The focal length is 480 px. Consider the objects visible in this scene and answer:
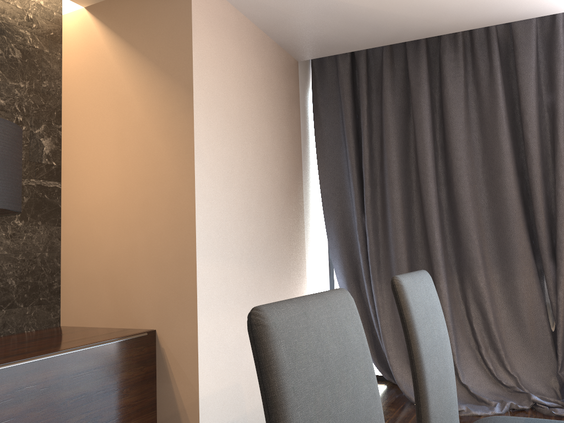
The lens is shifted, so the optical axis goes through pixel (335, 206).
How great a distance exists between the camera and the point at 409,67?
364 centimetres

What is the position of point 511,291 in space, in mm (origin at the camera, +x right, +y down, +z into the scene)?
(1230, 592, 3375)

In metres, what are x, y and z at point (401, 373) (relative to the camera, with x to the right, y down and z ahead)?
(0.45, 1.15, 3.33)

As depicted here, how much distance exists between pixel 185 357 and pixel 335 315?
1676 mm

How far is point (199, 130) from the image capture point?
2.44 m

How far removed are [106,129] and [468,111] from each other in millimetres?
2430

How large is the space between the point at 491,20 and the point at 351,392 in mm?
2955

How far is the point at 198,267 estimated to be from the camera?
2352 millimetres

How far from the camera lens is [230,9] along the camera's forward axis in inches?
111

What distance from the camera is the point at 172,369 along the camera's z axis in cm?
236

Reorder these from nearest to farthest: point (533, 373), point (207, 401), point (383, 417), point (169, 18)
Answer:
point (383, 417), point (207, 401), point (169, 18), point (533, 373)

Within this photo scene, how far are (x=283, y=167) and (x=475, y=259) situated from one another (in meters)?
1.49

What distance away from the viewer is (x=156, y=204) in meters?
2.47

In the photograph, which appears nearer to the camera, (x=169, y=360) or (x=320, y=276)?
(x=169, y=360)

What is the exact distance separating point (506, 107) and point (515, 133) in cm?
20

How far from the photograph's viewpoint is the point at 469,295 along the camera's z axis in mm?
3423

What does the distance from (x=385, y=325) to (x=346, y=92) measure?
1.80 meters

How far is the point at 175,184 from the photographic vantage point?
2430 millimetres

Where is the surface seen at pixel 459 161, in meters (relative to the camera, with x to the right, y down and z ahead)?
(0.89, -0.32, 3.48)

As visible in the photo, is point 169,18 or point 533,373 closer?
point 169,18

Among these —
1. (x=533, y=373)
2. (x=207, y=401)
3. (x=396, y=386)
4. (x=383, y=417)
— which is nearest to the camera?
(x=383, y=417)

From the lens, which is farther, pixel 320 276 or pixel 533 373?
pixel 320 276

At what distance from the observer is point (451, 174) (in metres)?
3.51
